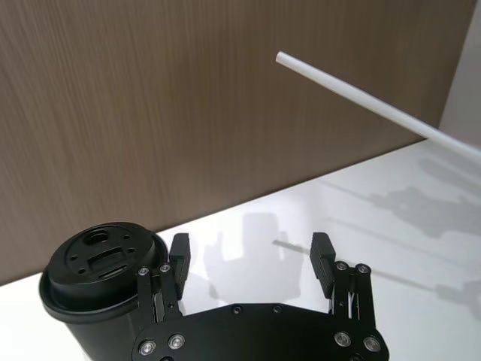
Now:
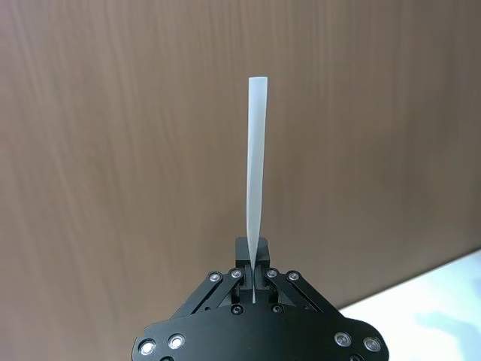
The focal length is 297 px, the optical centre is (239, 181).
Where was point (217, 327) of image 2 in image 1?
on the gripper
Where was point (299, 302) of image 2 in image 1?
on the gripper
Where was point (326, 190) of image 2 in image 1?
[298, 45]
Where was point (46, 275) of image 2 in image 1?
out of view
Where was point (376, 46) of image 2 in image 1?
out of view
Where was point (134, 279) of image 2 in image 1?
[87, 118]
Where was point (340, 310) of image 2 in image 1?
[300, 183]
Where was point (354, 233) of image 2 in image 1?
[320, 102]
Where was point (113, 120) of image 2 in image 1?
out of view
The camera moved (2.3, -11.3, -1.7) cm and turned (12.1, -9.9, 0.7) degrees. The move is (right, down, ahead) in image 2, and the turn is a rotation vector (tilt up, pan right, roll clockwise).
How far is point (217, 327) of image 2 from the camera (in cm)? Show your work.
In image 1: it moves with the camera, so can't triangulate
Estimated depth ≈ 10.8 cm
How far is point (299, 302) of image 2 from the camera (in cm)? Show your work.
In image 1: it moves with the camera, so can't triangulate
Estimated depth ≈ 13.3 cm
